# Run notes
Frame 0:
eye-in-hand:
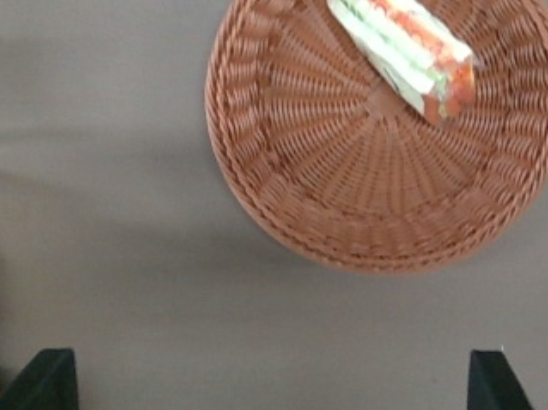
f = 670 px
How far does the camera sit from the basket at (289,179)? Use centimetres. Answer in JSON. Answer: {"result_cm": 58.8}
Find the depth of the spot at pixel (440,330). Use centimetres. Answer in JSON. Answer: {"result_cm": 64.3}
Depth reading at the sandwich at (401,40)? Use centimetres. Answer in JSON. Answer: {"result_cm": 47.5}
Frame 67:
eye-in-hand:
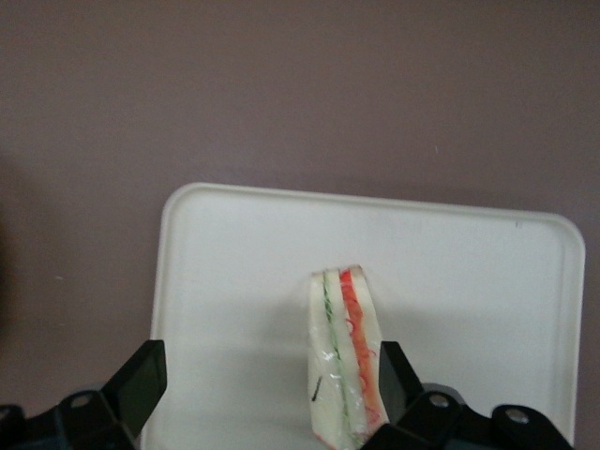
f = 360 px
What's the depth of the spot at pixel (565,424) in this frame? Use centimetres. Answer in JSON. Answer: {"result_cm": 32.1}
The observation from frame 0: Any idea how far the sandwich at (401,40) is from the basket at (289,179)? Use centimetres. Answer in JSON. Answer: {"result_cm": 16.9}
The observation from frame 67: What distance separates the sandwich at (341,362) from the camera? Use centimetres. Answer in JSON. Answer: {"result_cm": 28.3}
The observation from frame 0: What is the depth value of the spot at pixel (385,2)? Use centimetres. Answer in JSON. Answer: {"result_cm": 49.4}
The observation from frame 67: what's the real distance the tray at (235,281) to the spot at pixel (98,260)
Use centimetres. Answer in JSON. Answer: {"result_cm": 12.8}
